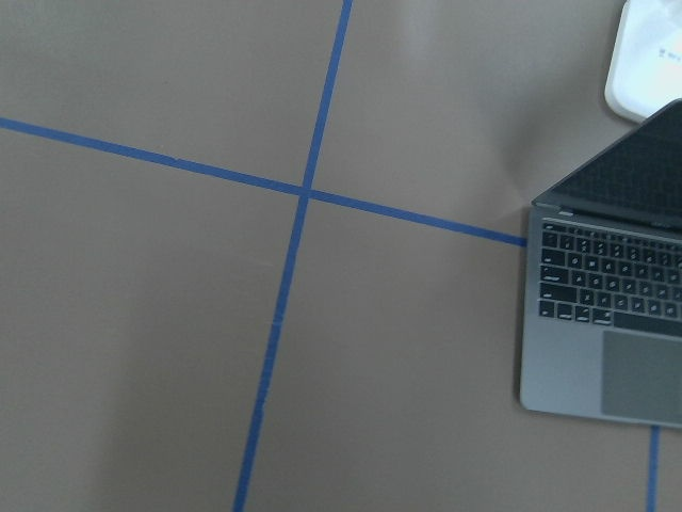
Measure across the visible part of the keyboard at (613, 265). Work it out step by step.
Real size ≈ 10.0 cm
Opposite edges: (606, 324), (618, 234)
Apparent size = √((618 - 606)² + (324 - 234)²) = 91 px
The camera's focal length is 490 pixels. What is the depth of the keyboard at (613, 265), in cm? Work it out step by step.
Distance from the camera = focal length · real size / apparent size = 490 · 10.0 / 91 = 53.8 cm
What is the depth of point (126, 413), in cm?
45.5
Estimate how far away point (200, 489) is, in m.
0.451
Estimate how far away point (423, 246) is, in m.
0.517
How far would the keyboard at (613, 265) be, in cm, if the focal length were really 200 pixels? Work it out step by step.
Distance from the camera = focal length · real size / apparent size = 200 · 10.0 / 91 = 22.0 cm
